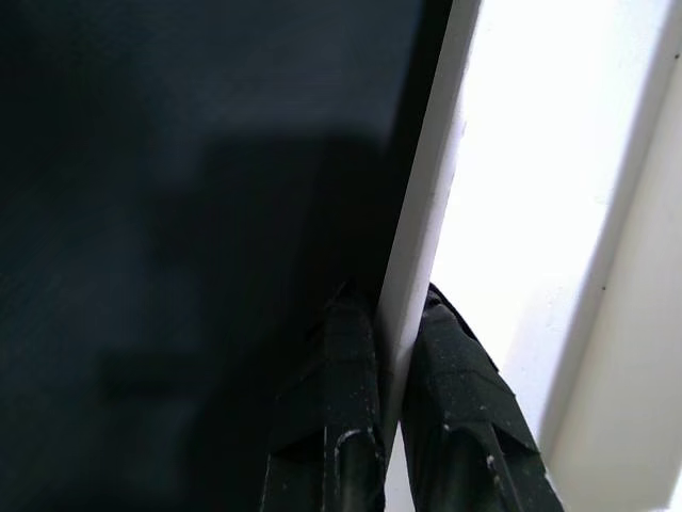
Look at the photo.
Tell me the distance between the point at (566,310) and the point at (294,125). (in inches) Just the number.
4.1
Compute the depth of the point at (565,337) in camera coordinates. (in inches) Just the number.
5.7
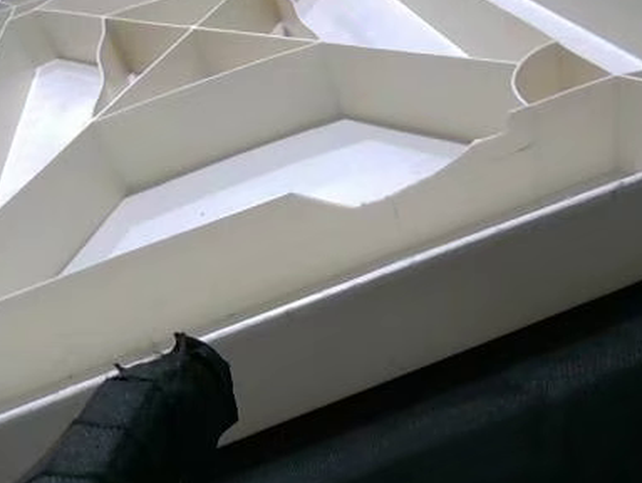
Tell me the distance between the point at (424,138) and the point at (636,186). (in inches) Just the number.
4.7
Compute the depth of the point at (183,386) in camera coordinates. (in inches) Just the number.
3.4
